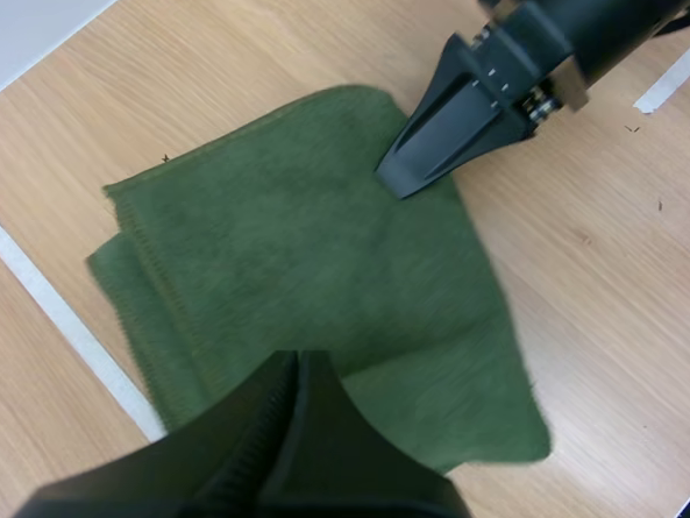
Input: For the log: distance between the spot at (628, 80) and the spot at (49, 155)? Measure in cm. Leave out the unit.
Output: 36.2
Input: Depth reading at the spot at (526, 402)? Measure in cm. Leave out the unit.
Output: 22.5
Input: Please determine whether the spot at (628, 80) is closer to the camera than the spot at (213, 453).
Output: no
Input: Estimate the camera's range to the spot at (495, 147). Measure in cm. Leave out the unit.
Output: 20.7
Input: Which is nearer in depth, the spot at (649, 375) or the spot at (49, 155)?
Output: spot at (649, 375)
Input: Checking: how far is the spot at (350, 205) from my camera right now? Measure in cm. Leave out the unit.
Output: 25.0
